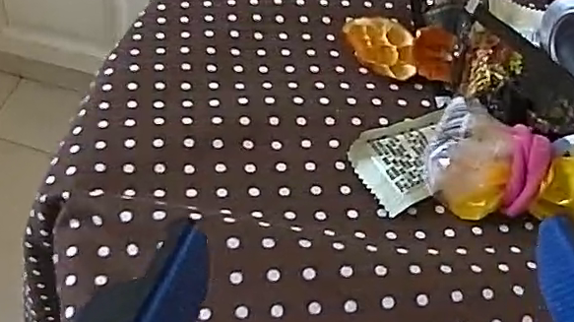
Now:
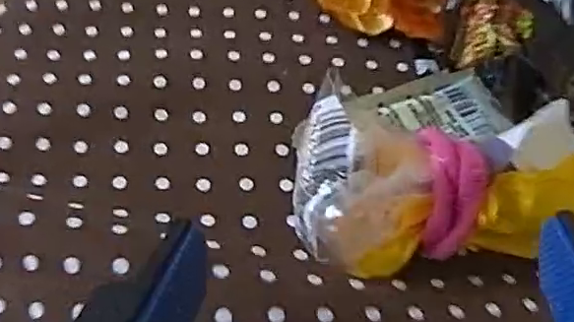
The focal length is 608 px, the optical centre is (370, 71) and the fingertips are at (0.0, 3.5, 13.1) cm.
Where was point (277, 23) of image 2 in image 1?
[327, 75]
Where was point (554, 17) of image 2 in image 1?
[543, 56]
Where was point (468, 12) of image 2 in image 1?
[471, 57]
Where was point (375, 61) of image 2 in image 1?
[404, 100]
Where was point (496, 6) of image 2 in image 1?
[492, 51]
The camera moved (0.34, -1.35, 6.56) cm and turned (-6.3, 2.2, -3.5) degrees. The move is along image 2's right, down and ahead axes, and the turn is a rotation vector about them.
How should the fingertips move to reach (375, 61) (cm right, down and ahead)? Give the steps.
Same point in image 1: (404, 100)
Lens distortion: small
With the camera's turn undone = (404, 100) rotated by (6.3, -2.2, 3.5) degrees = (381, 34)
Disparity in y = 34 - 61 = -27 px
Pixels from centre = 34 - 71 = -37 px
Depth = (focal length · move down - pixels from centre · move ahead) / disparity = (608 · (-1.35) - (-37) · 6.56) / (-27) = (-820.8 - (-242.72)) / (-27) = -578.08 / (-27) = 21.4 cm
Right of the camera = (x - centre x) · depth / focal length = (375 - 370) · 21.4 / 608 = 0.2 cm
Down from the camera = (y - centre y) · depth / focal length = (61 - 71) · 21.4 / 608 = -0.4 cm
From the fingertips = (right, down, depth) - fingertips = (0.2, -0.4, 21.4) - (0.0, 3.5, 13.1) = (0.2, -3.9, 8.3) cm
Between the fingers? no
